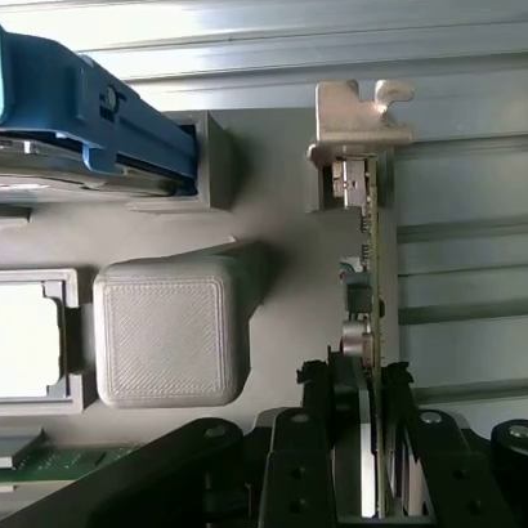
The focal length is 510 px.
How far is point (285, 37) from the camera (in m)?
0.24
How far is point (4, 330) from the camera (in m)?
0.22
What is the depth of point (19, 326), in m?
0.22
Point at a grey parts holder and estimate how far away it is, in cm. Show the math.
Pixel: (173, 313)
Endpoints: (96, 329), (248, 323)
Size in pixels = √((248 - 96)² + (329 - 323)²) = 152 px
Actual size ≈ 2.9 cm
Distance = focal length × actual size / size in pixels = 510 × 2.9 / 152 = 9.7 cm
